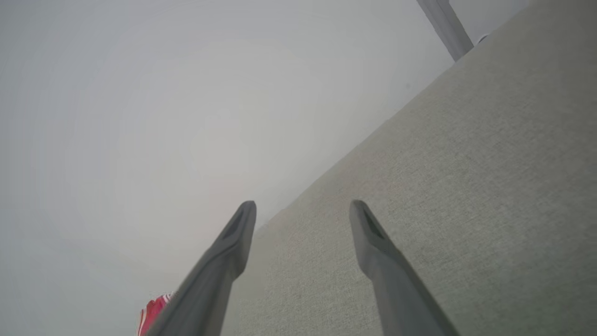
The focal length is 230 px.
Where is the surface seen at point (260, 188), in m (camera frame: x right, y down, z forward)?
(-0.108, 0.066, 0.674)

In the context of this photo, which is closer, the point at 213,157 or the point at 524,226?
the point at 524,226

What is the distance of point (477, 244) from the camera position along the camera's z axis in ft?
0.579

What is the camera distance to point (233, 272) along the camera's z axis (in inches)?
3.14

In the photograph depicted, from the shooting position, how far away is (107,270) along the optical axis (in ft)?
2.633

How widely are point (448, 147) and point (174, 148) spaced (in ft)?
2.008

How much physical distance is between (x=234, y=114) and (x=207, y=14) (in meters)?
0.214

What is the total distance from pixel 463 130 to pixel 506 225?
0.393 ft

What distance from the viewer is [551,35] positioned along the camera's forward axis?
0.784 ft

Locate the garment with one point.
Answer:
(156, 311)

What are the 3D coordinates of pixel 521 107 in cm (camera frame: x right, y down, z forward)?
(21.5, -5.7, 21.5)

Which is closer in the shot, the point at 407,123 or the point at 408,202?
the point at 408,202

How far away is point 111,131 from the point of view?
0.591 metres

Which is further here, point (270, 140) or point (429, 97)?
point (270, 140)

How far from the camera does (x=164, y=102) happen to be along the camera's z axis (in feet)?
1.833

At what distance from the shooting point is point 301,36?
49.4 centimetres

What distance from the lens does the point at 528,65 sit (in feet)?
0.781

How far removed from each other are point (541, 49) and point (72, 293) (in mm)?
1448
